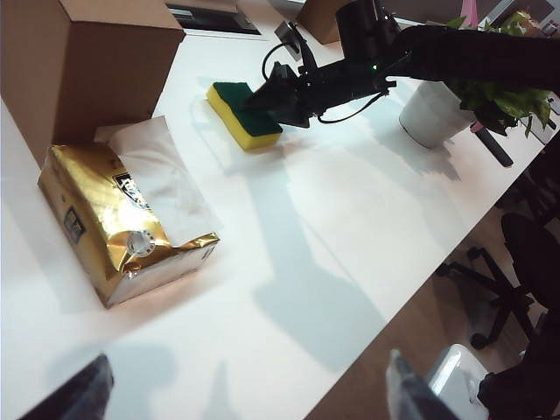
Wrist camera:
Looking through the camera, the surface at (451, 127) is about 34.3 inches away.
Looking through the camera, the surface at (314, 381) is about 15.9 inches away.
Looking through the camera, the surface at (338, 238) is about 22.1 inches away.
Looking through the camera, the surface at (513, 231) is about 72.0 inches away.
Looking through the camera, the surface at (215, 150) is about 20.9 inches away.
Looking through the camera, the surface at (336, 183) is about 25.3 inches away.
